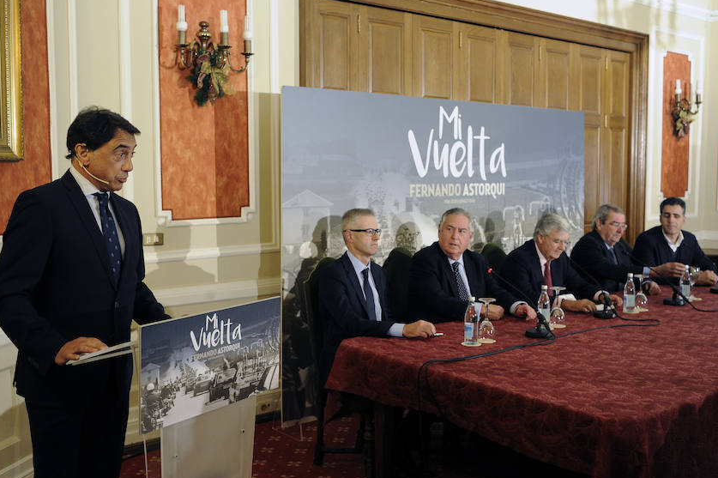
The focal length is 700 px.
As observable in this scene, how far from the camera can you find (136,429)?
3.95 meters

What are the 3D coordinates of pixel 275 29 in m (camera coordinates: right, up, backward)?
(-0.53, 1.33, -4.46)

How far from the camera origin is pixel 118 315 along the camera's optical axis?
2260 mm

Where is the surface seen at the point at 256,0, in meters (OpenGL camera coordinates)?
(-0.64, 1.48, -4.37)

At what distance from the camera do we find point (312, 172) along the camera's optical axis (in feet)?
13.8

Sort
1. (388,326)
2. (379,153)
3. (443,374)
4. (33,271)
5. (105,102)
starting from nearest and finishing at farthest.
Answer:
1. (33,271)
2. (443,374)
3. (388,326)
4. (105,102)
5. (379,153)

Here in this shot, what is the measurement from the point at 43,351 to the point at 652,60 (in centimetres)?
677

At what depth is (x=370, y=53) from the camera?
5043mm

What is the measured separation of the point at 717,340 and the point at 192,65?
310 cm

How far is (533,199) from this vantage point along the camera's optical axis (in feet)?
18.2

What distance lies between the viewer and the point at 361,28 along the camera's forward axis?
4.98m

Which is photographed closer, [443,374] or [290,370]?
[443,374]

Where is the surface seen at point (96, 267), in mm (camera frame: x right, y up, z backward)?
(-824, -89, -2200)

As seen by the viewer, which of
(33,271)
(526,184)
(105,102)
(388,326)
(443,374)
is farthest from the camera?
(526,184)

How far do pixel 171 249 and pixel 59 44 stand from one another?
1.27 meters

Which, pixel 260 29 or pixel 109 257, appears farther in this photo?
pixel 260 29

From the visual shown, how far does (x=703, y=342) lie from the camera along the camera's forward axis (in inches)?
123

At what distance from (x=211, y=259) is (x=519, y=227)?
2451 millimetres

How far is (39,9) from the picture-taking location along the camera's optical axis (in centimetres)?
330

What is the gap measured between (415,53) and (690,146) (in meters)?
3.99

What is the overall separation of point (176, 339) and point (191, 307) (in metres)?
2.21

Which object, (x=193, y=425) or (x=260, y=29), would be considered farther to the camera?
(x=260, y=29)

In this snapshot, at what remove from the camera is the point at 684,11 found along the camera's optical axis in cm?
735
